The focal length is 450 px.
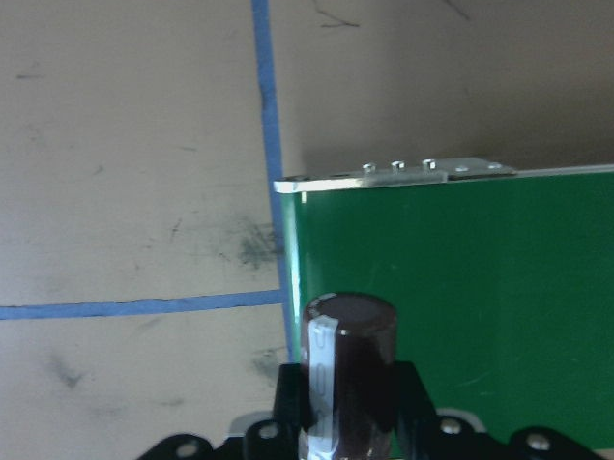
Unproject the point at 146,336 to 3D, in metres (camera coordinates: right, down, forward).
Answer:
(-0.112, 0.074, 0.313)

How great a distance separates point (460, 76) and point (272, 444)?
234mm

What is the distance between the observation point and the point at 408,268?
222 mm

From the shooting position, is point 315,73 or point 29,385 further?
point 29,385

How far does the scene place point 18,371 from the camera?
325 mm

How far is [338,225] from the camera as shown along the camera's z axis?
0.717ft

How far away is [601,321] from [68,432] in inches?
14.19

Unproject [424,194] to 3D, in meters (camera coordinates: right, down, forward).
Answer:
(0.056, -0.017, 0.213)

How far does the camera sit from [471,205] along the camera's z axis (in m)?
0.21

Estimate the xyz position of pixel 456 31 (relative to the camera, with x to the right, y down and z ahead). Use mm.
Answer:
(87, -116, 258)

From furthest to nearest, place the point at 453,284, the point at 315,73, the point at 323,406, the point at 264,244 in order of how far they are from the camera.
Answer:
the point at 264,244 → the point at 315,73 → the point at 453,284 → the point at 323,406

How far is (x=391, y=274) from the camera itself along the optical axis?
22.4 cm

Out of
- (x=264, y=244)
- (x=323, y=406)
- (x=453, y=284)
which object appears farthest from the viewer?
(x=264, y=244)

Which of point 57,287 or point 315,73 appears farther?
point 57,287

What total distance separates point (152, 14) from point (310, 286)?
0.611ft

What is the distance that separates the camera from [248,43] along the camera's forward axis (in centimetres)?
26.6

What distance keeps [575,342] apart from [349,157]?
6.29 inches

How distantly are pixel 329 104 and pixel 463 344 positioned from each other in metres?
0.16

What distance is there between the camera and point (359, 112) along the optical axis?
0.27 metres

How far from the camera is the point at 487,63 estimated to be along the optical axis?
26.1 centimetres

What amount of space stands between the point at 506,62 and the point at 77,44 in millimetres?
256

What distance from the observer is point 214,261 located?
0.976 ft

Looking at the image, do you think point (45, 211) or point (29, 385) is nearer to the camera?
point (45, 211)
